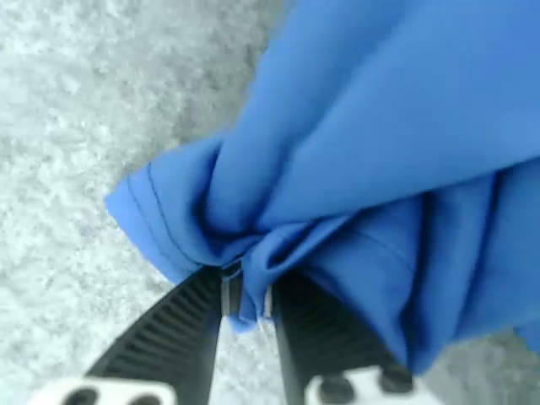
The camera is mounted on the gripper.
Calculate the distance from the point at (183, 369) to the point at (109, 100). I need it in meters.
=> 0.075 m
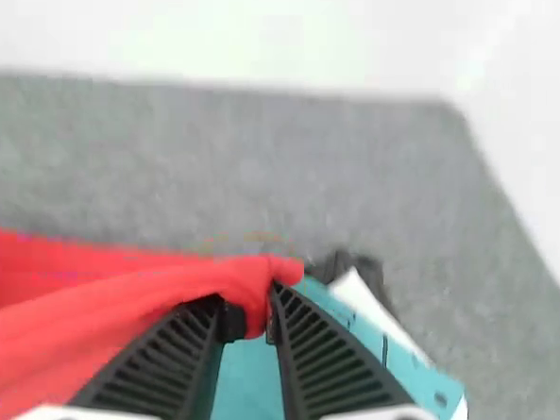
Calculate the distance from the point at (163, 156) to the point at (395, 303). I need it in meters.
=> 0.254 m
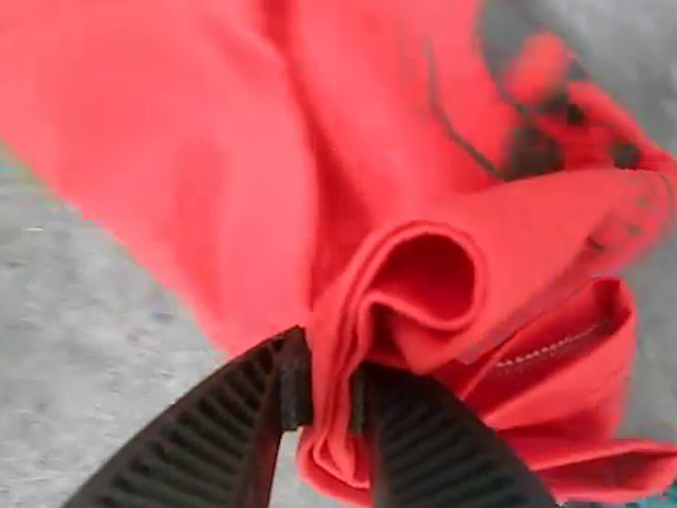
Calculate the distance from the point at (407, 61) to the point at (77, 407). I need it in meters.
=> 0.173 m
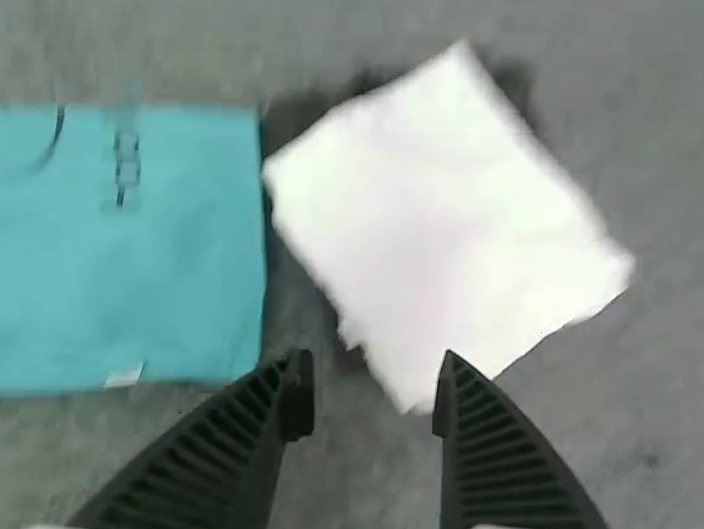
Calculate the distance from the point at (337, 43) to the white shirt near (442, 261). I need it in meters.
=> 0.147 m
